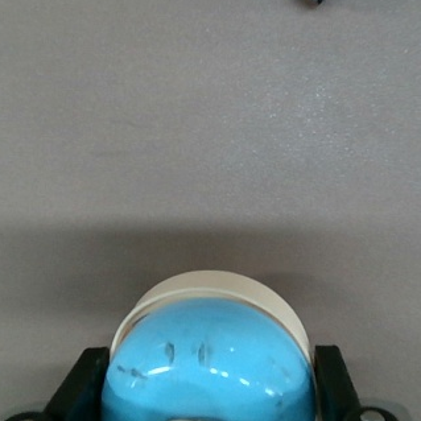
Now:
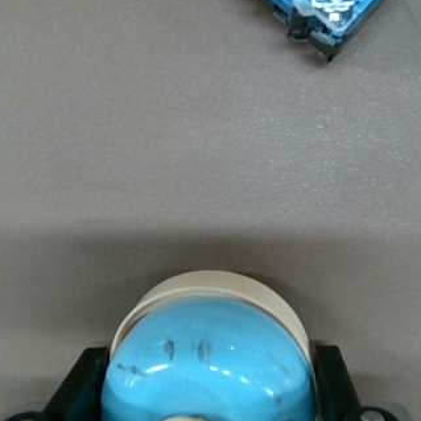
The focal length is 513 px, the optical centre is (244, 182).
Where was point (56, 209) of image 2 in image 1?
[72, 143]
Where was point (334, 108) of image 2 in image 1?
[324, 46]
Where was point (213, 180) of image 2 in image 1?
[216, 113]
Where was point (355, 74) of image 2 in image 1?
[343, 15]
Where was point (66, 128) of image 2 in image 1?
[79, 69]
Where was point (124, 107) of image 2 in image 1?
[133, 48]
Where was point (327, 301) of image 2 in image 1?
[322, 219]
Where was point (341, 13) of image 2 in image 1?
out of view
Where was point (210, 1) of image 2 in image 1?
out of view
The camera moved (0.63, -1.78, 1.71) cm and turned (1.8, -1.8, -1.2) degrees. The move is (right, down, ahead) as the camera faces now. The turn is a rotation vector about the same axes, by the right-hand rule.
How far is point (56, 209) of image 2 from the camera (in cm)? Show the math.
Match in image 1: (72, 143)
Lens distortion: small
Without the rotation = (72, 143) rotated by (-1.8, 1.8, 1.2) degrees = (91, 156)
Shift in y = 156 - 209 = -53 px
Pixels from centre = 156 - 182 = -26 px
Depth = (focal length * move down - pixels from centre * move ahead) / shift = (513 * (-1.78) - (-26) * 1.71) / (-53) = (-913.14 - (-44.46)) / (-53) = -868.68 / (-53) = 16.4 cm
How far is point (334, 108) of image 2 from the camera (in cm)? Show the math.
Match in image 1: (324, 46)
Lens distortion: small
Without the rotation = (324, 46) rotated by (-1.8, 1.8, 1.2) degrees = (343, 64)
Shift in y = 64 - 108 = -44 px
Pixels from centre = 64 - 182 = -118 px
Depth = (focal length * move down - pixels from centre * move ahead) / shift = (513 * (-1.78) - (-118) * 1.71) / (-44) = (-913.14 - (-201.78)) / (-44) = -711.36 / (-44) = 16.2 cm
